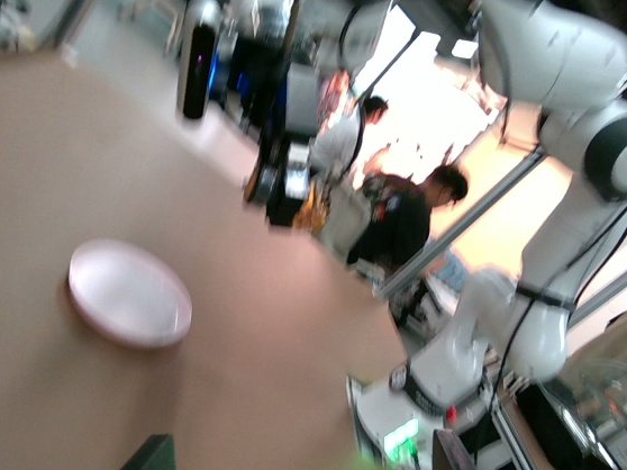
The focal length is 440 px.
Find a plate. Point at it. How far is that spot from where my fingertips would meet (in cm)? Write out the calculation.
Where the fingertips would meet: pixel (306, 439), depth ≈ 16.4 cm
Plate: pixel (126, 292), depth ≈ 65.5 cm
Ahead = object depth - fingertip depth = 65.5 - 16.4 = 49.1 cm
Right of the fingertips ≈ -30.3 cm
Down from the fingertips ≈ -3.5 cm
Distance = √(ahead² + right² + down²) = √(49.1² + (-30.3)² + (-3.5)²) = 57.8 cm
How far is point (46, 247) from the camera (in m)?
0.62
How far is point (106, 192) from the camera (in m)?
0.83
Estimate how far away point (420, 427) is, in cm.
84.1
